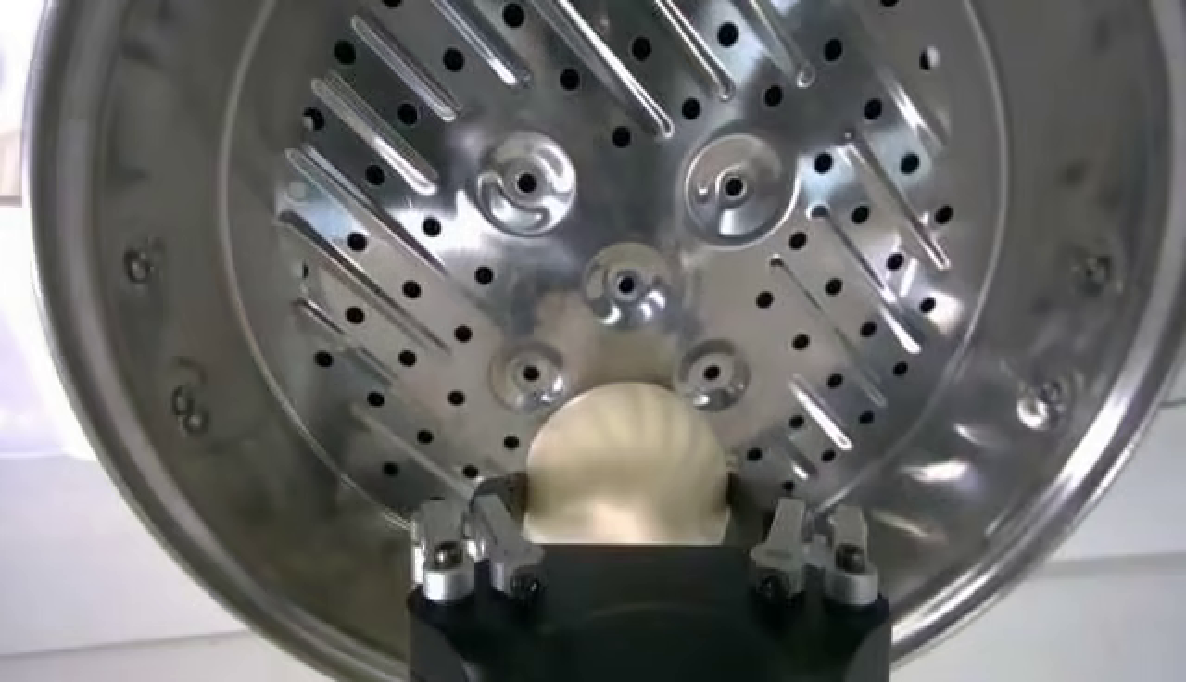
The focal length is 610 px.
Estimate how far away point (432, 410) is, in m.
0.246
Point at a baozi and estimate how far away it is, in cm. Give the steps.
Position in the image: (627, 460)
Edges: (527, 463), (727, 463)
Size in the image = 727 - 527 = 200 px
Actual size ≈ 7.8 cm
Depth = focal length · actual size / size in the image = 610 · 7.8 / 200 = 23.8 cm
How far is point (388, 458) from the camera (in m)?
0.254
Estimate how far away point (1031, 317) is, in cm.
21.3
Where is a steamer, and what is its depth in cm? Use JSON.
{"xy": [149, 278], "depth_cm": 17.2}
